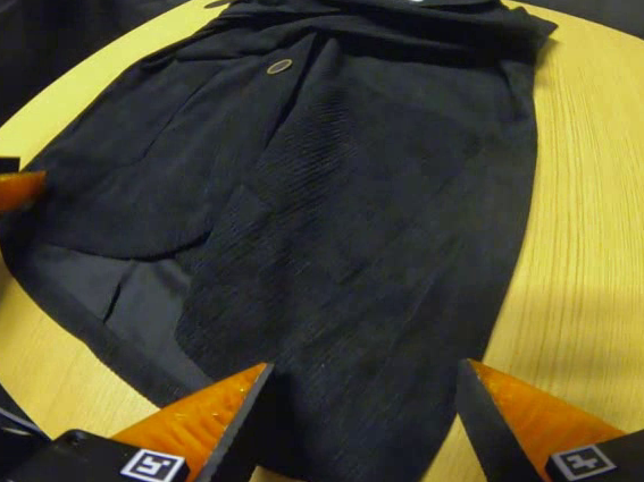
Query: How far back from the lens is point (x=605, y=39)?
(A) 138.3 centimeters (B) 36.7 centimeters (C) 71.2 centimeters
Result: (B)
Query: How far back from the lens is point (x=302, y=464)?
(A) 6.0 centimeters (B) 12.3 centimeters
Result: (B)
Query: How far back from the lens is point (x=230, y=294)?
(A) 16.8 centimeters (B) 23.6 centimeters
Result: (A)
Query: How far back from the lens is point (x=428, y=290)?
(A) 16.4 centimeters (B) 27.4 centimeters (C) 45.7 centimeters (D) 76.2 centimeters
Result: (A)
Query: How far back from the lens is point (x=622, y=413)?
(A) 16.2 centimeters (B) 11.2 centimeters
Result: (B)
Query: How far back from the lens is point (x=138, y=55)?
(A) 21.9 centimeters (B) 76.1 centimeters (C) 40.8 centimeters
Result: (C)
